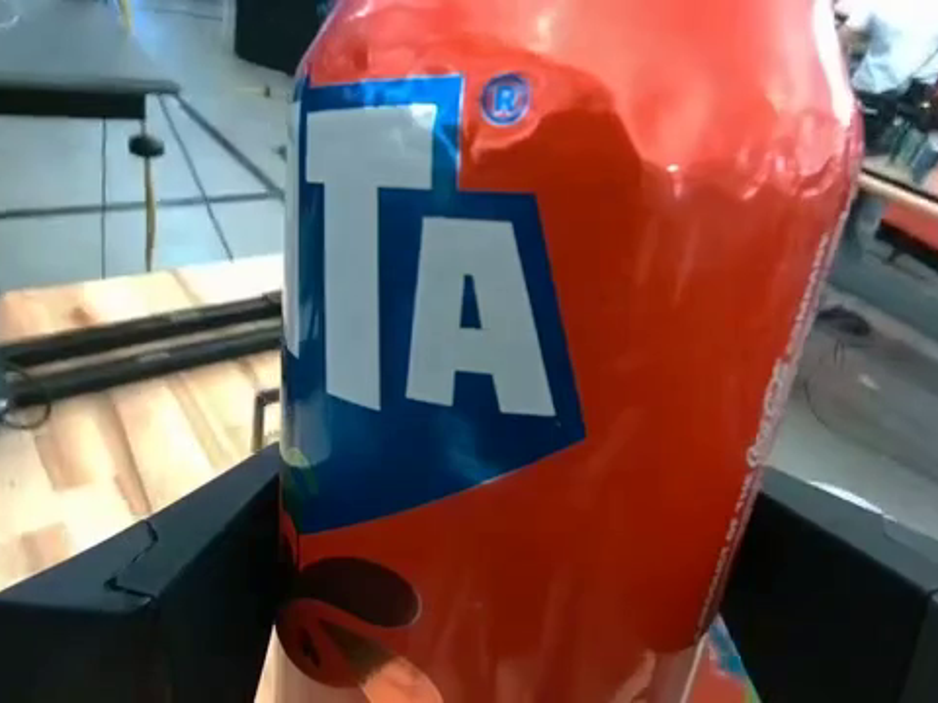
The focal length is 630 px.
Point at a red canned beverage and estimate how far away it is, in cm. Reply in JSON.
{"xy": [575, 159], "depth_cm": 5.4}
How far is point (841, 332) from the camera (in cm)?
296.2
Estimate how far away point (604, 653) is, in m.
0.070
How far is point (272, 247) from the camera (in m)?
2.474
